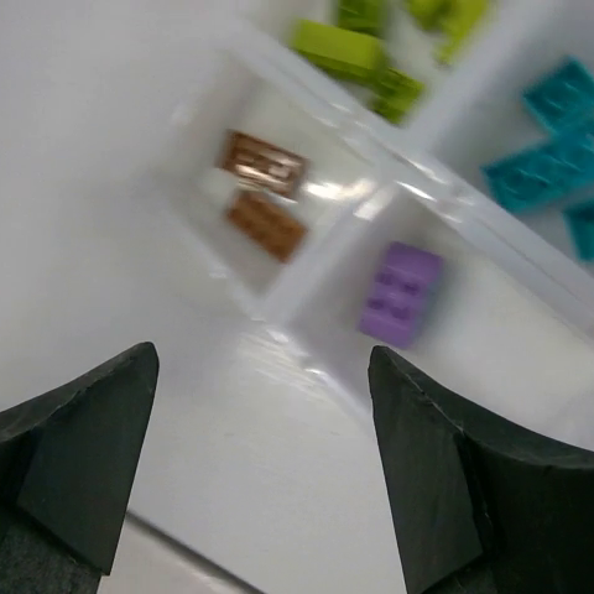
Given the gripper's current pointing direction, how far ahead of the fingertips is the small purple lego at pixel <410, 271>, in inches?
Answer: 4.3 in
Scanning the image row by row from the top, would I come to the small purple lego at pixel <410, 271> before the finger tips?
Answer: Yes
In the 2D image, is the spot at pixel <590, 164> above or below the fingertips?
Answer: Above
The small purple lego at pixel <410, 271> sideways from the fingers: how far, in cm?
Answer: Right: 8.1 cm
